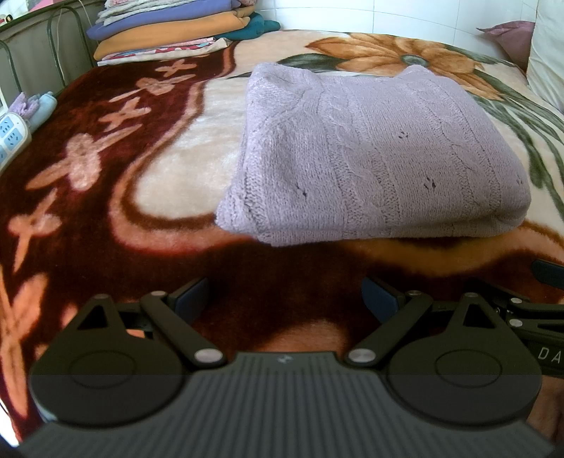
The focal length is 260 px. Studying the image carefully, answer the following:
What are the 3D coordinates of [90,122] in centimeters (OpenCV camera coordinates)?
(-33.5, -16.2, 33.2)

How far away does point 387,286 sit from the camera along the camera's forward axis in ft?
0.37

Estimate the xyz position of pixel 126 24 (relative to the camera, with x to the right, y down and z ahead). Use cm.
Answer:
(-43.8, -52.6, 46.6)

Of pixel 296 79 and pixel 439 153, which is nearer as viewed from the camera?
pixel 439 153

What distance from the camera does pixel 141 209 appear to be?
0.19 meters

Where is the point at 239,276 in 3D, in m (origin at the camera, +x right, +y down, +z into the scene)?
(-0.028, 0.036, 0.153)

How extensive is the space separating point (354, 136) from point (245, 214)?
0.289 ft

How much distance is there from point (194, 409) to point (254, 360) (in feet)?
0.07

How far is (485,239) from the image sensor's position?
0.17 meters

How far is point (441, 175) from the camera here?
13.6cm

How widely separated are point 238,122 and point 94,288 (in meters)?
0.22

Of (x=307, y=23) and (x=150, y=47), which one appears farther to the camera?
(x=307, y=23)

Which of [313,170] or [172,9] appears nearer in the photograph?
[313,170]

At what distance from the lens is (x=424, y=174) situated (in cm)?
13.8

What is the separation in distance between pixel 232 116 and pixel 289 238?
0.20m

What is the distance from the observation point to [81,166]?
0.24m

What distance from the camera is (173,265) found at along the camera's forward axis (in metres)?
0.15

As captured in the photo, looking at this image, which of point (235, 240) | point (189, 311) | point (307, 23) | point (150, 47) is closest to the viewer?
point (189, 311)

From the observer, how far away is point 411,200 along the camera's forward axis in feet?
0.44

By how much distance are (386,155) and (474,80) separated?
58.7cm

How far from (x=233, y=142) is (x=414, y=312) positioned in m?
0.21

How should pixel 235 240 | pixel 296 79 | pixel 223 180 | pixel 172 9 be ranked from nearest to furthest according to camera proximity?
1. pixel 235 240
2. pixel 223 180
3. pixel 296 79
4. pixel 172 9

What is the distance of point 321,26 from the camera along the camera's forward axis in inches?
27.77
